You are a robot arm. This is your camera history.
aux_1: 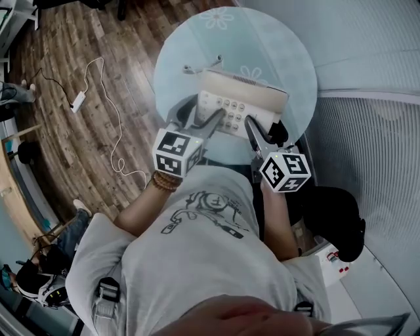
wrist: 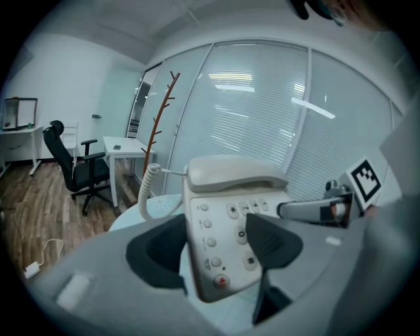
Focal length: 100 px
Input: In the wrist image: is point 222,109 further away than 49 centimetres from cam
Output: yep
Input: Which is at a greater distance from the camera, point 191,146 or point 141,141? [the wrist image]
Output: point 141,141
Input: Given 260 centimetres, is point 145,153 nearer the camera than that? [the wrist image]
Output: yep
